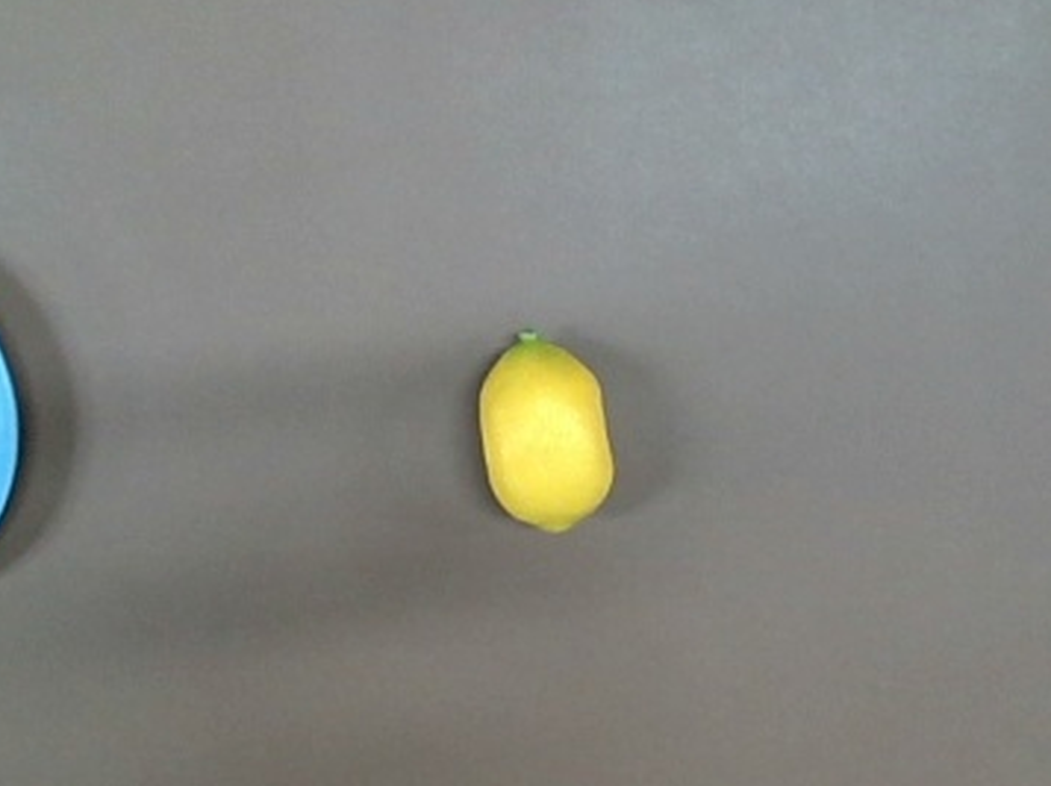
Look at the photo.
**Question:** What's the distance to the lemon from the camera position? [millimeters] Number only.
**Answer:** 499

**Question:** How long does the lemon measure from end to end? [millimeters] Number only.
**Answer:** 94

**Question:** I'd like to know the width of the lemon. [millimeters] Number only.
**Answer:** 54

